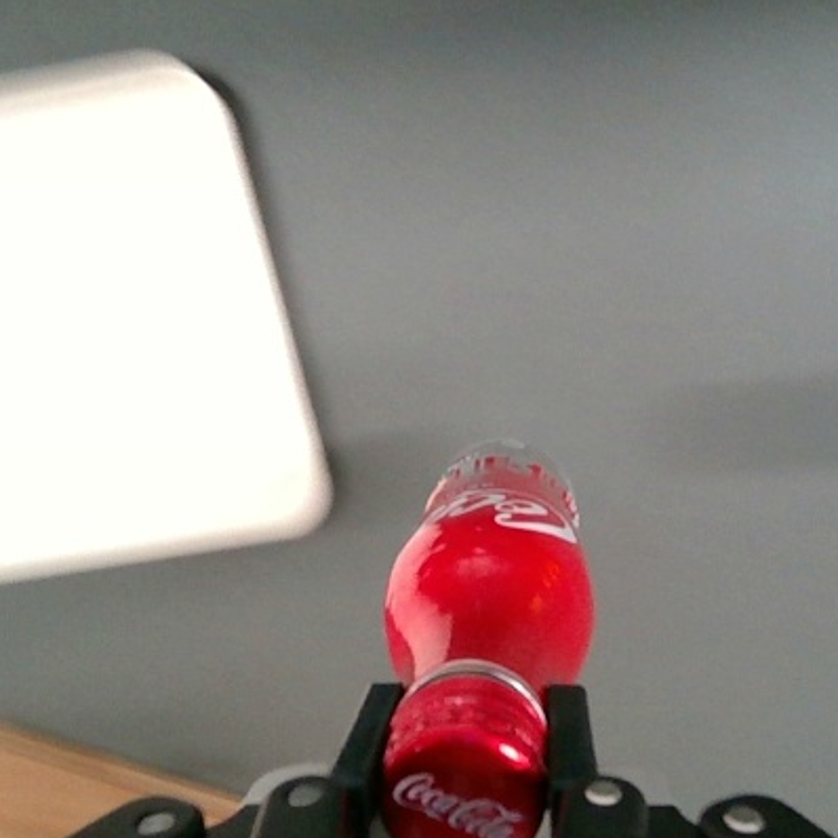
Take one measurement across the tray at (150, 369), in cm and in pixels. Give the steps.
Physical span ~ 28.1 cm
Opposite edges: (9, 77), (86, 570)
Apparent span = sqrt((86 - 9)**2 + (570 - 77)**2) = 499 px
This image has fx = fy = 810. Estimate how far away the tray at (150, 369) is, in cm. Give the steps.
Distance = focal length * physical span / apparent span = 810 * 28.1 / 499 = 45.6 cm
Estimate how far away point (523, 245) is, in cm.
44.0
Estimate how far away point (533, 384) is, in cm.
46.5
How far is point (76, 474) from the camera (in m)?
0.48
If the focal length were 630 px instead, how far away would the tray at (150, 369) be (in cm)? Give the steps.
Distance = focal length * physical span / apparent span = 630 * 28.1 / 499 = 35.5 cm
